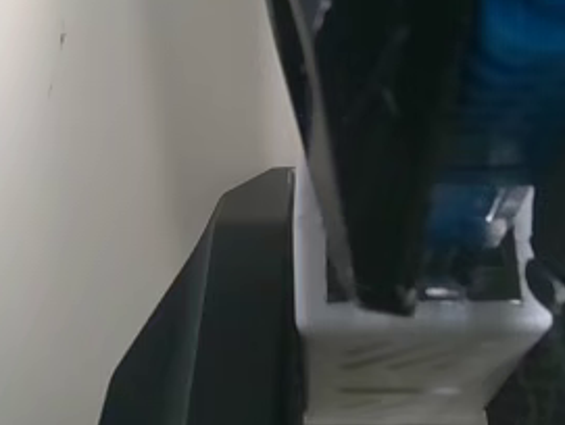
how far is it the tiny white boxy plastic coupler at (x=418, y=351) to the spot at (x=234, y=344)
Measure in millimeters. About 16 millimeters
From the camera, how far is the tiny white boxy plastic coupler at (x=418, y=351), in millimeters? About 71 millimeters
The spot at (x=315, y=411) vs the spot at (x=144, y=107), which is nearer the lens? The spot at (x=315, y=411)
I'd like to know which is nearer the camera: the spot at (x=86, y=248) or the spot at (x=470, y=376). The spot at (x=470, y=376)
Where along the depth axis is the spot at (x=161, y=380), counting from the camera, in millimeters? About 64 millimeters
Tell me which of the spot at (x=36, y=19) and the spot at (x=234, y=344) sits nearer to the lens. The spot at (x=234, y=344)
